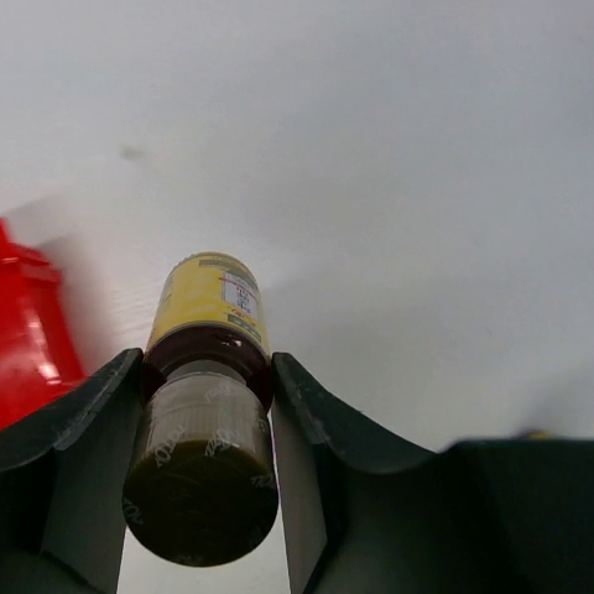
depth from camera for the small bottle at [199, 506]
No need to be exact.

approximately 4 inches

is the small bottle at [199, 506] thinner than 0.57 inches across

no

